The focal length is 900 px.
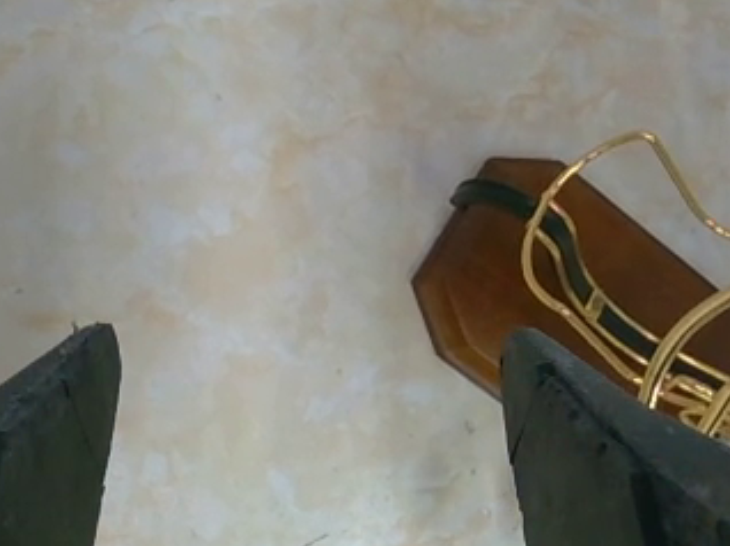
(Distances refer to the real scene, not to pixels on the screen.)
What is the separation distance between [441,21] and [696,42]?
0.598 ft

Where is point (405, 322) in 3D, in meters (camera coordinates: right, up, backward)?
(0.021, -0.027, -0.499)

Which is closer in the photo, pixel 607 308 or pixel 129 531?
pixel 129 531

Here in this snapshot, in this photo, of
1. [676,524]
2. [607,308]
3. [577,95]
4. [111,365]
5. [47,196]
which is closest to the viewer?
[676,524]

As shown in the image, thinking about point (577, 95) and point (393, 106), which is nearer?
point (393, 106)

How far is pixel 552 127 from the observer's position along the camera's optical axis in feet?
1.789

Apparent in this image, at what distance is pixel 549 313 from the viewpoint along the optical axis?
50.8 centimetres

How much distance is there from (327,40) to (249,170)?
0.089 m

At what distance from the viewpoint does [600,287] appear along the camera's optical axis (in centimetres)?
52.1

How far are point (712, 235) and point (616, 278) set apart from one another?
3.75 inches

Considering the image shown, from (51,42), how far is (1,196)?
8.4 cm

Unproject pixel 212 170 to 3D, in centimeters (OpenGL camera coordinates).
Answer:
(-8.1, 5.4, -46.8)

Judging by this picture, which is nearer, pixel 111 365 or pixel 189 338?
pixel 111 365

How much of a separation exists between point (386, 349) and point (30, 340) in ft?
0.612

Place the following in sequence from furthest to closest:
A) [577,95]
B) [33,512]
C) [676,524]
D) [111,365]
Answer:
1. [577,95]
2. [111,365]
3. [33,512]
4. [676,524]

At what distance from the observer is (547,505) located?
0.403 feet

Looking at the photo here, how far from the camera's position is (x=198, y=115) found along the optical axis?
1.537 feet

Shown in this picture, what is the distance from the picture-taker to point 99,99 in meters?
0.450

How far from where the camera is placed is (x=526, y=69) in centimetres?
54.3

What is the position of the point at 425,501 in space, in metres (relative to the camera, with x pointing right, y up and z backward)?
(0.032, -0.123, -0.495)

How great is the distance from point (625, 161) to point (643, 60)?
0.225 feet

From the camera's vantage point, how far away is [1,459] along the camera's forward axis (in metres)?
0.092

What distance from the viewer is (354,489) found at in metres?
0.481
